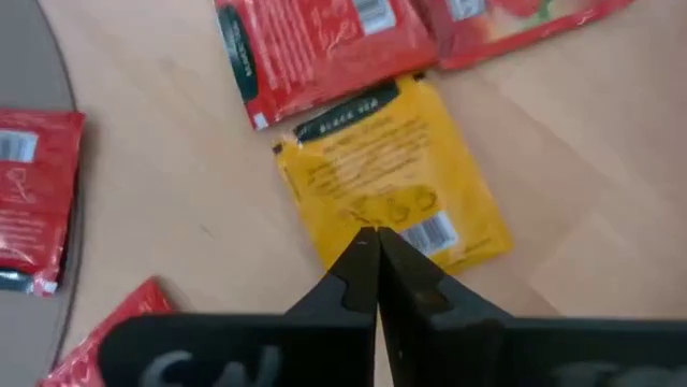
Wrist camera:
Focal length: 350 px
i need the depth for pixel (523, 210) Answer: 4.9 inches.
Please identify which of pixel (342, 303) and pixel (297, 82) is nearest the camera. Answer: Pixel (342, 303).
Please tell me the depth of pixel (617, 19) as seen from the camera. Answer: 5.0 inches.
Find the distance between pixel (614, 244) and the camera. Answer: 4.8 inches.
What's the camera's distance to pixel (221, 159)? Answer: 5.5 inches.
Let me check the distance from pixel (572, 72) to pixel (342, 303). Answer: 4.9 inches.
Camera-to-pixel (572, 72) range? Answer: 5.0 inches.
